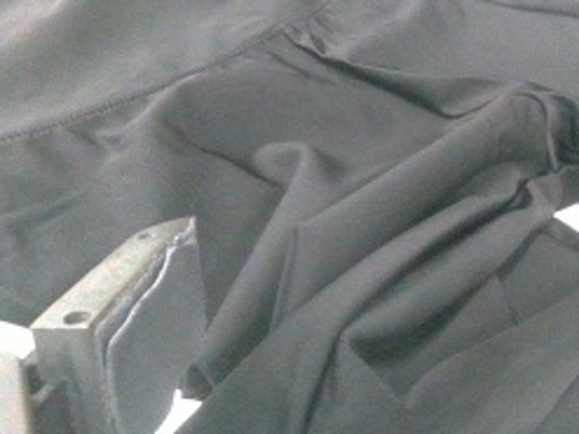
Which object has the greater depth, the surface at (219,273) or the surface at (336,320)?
the surface at (219,273)
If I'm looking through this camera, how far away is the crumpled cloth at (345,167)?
19.6 centimetres
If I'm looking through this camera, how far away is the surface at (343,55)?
23.3 centimetres
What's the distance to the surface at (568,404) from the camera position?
13.4 centimetres
